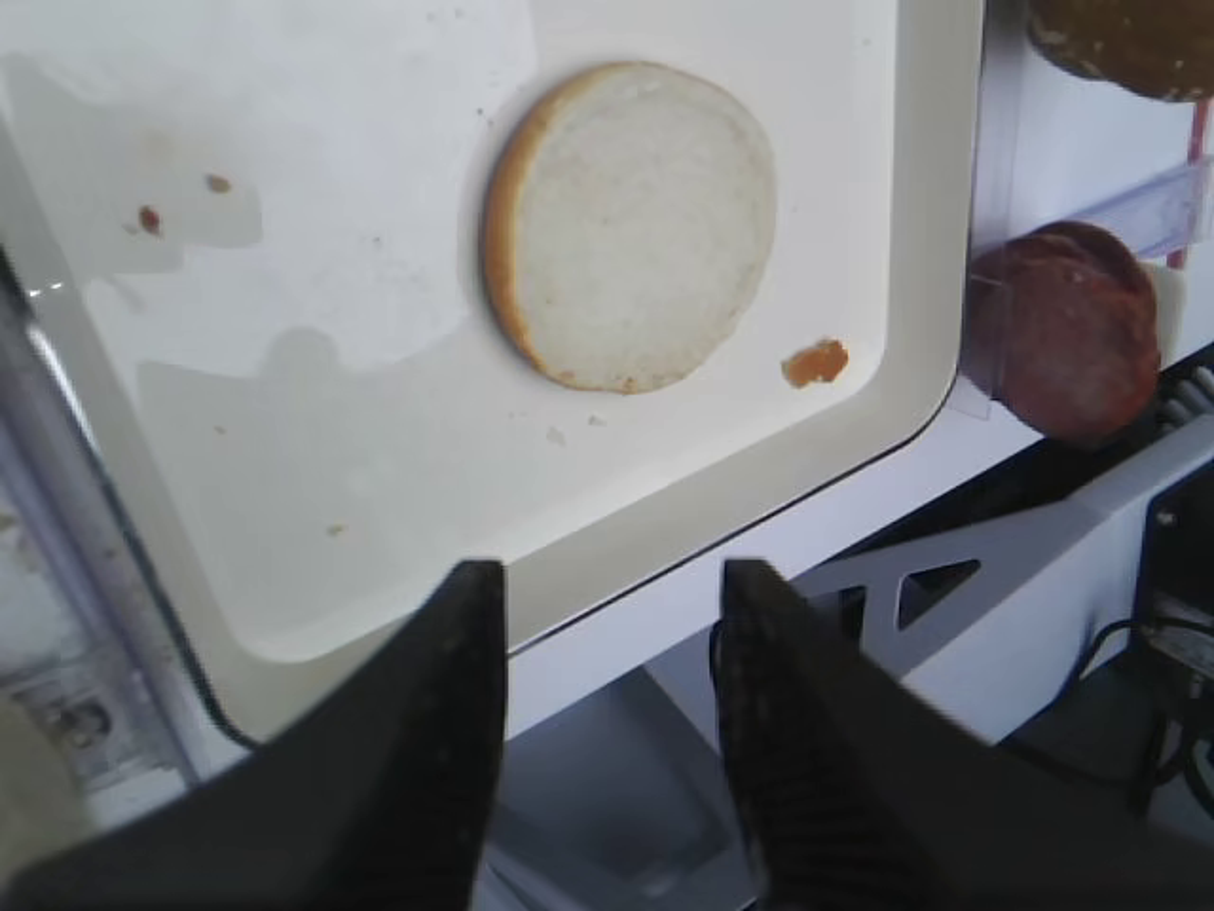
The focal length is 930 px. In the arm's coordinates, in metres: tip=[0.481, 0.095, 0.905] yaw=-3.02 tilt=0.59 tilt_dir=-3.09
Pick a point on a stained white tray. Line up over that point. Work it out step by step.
Stained white tray: pixel (344, 380)
Where the gripper would land: (308, 354)
Offset right in the picture: about 0.007 m
Offset up in the picture: about -0.009 m
Picture right, in the arm's axes = (cos(yaw), sin(yaw)) = (cos(-3.02), sin(-3.02)) = (-0.993, -0.121)
Picture up, in the arm's axes = (-sin(yaw), cos(yaw)) = (0.121, -0.993)
Move = offset right * picture right + offset up * picture up = 0.007 * (-0.993, -0.121) + (-0.009) * (0.121, -0.993) = (-0.008, 0.008) m
Target = tip + move = (0.481, 0.095) + (-0.008, 0.008) = (0.473, 0.103) m
Distance to move = sqrt((-0.008)^2 + 0.008^2) = 0.011 m
Lined up before the move (within 0.02 m)? 0.011 < 0.02, so yes
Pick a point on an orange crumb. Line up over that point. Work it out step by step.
Orange crumb: pixel (816, 363)
Where the gripper would land: (308, 354)
Offset right in the picture: about 0.164 m
Offset up in the picture: about -0.037 m
Picture right, in the arm's axes = (cos(yaw), sin(yaw)) = (cos(-3.02), sin(-3.02)) = (-0.993, -0.121)
Picture up, in the arm's axes = (-sin(yaw), cos(yaw)) = (0.121, -0.993)
Move = offset right * picture right + offset up * picture up = 0.164 * (-0.993, -0.121) + (-0.037) * (0.121, -0.993) = (-0.167, 0.017) m
Target = tip + move = (0.481, 0.095) + (-0.167, 0.017) = (0.314, 0.112) m
Distance to move = sqrt((-0.167)^2 + 0.017^2) = 0.168 m
Lined up before the move (within 0.02 m)? 0.168 >= 0.02, so no
